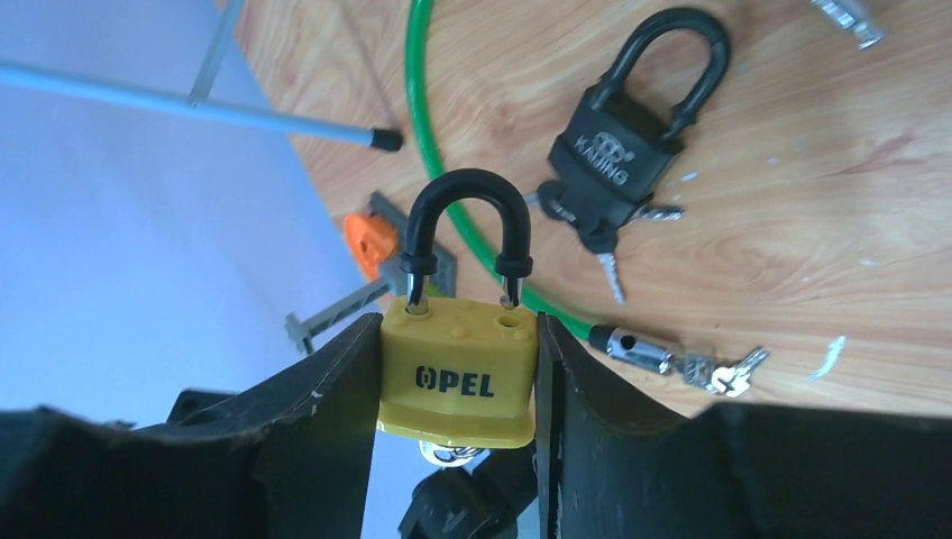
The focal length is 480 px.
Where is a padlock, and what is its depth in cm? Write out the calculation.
Location: (457, 343)
Edge pixels: (455, 446), (465, 170)
Apparent span = √((465 − 455)² + (446 − 170)²) = 276 px
True span ≈ 7.5 cm
Distance from the camera = focal length × true span ÷ apparent span = 480 × 7.5 ÷ 276 = 13.0 cm
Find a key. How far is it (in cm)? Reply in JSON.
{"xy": [729, 376], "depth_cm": 26.1}
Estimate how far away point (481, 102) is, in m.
0.318
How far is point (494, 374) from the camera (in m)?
0.129
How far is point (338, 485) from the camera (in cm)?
9.6
